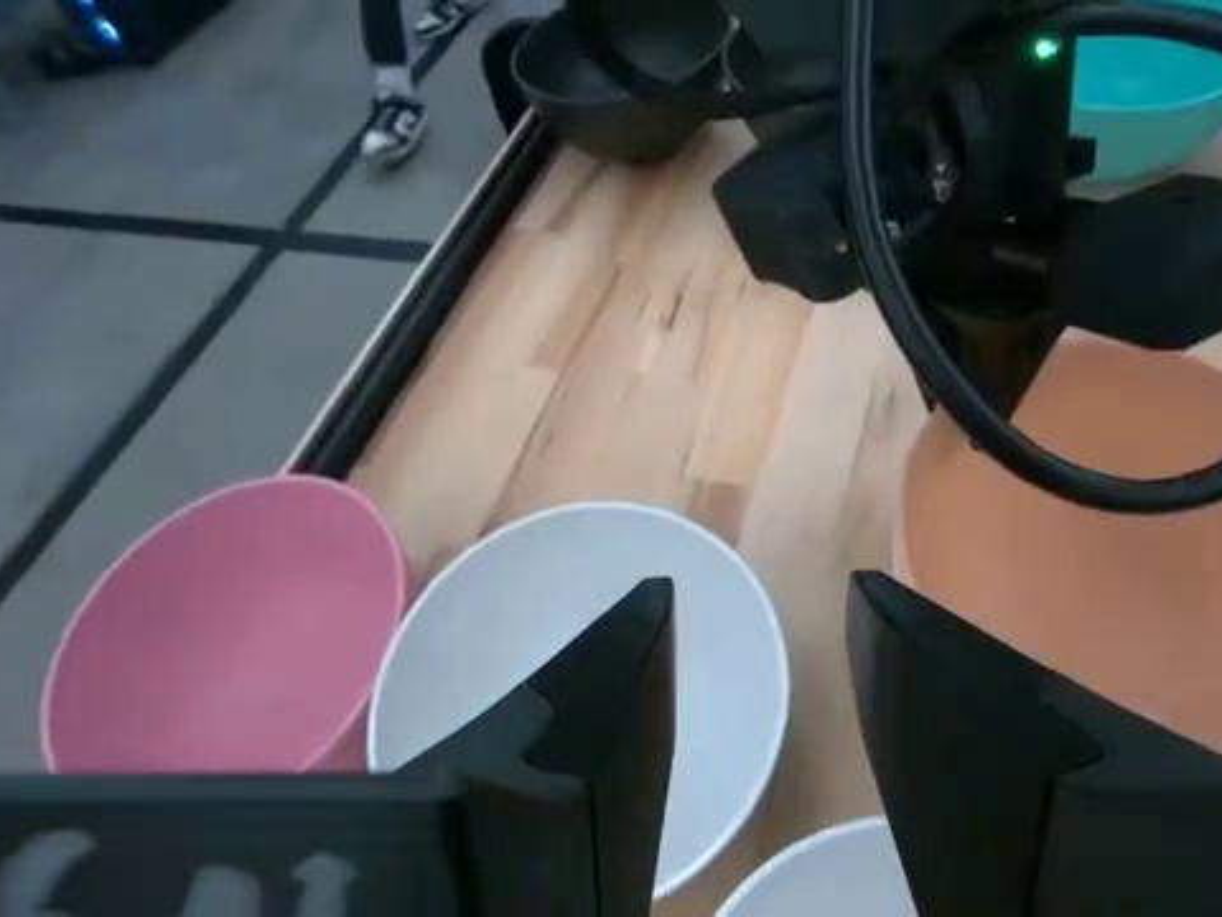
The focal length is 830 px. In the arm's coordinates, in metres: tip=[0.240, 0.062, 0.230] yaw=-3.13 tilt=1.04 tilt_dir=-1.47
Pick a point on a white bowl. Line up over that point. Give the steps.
White bowl: at (528, 587)
Spot straight below the gripper: below the picture
Gap right in the picture ~ -0.103 m
Gap up in the picture ~ 0.120 m
Picture right, in the arm's axes = (cos(yaw), sin(yaw)) = (cos(-3.13), sin(-3.13)) = (-1.000, -0.012)
Picture up, in the arm's axes = (-sin(yaw), cos(yaw)) = (0.012, -1.000)
Move = gap right * picture right + gap up * picture up = -0.103 * (-1.000, -0.012) + 0.120 * (0.012, -1.000) = (0.104, -0.119) m
Target = tip + move = (0.240, 0.062) + (0.104, -0.119) = (0.344, -0.057) m
Distance to move = sqrt(0.104**2 + (-0.119)**2) = 0.158 m
Lined up before the move (within 0.02 m)? 0.158 >= 0.02, so no
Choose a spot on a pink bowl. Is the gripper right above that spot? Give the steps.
Pink bowl: at (217, 661)
Spot straight below the gripper: below the picture
Gap right in the picture ~ -0.259 m
Gap up in the picture ~ 0.113 m
Picture right, in the arm's axes = (cos(yaw), sin(yaw)) = (cos(-3.13), sin(-3.13)) = (-1.000, -0.012)
Picture up, in the arm's axes = (-sin(yaw), cos(yaw)) = (0.012, -1.000)
Move = gap right * picture right + gap up * picture up = -0.259 * (-1.000, -0.012) + 0.113 * (0.012, -1.000) = (0.260, -0.110) m
Target = tip + move = (0.240, 0.062) + (0.260, -0.110) = (0.500, -0.048) m
Distance to move = sqrt(0.260**2 + (-0.110)**2) = 0.282 m
Lined up (within 0.02 m)? 0.282 >= 0.02, so no
